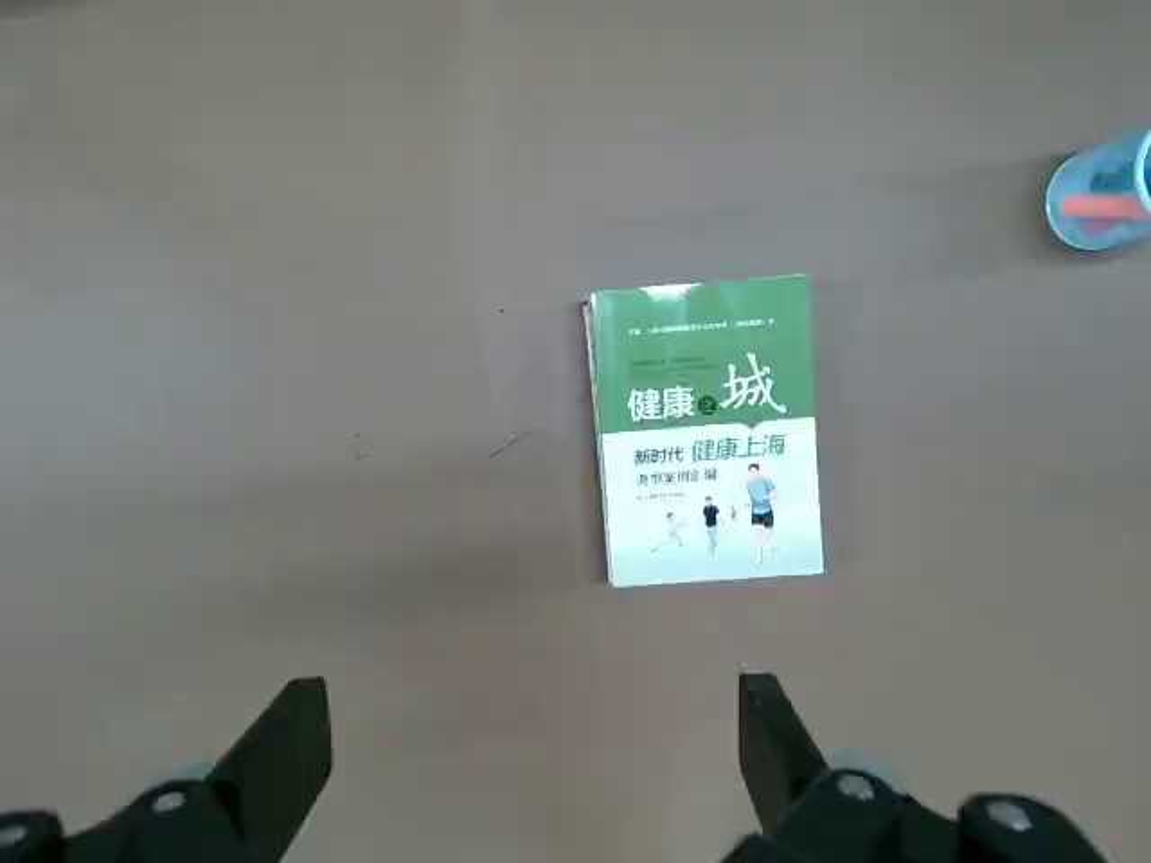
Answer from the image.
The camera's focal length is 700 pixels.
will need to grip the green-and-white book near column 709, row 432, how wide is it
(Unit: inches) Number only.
6.9
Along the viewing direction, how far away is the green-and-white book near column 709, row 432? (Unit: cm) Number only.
55.8
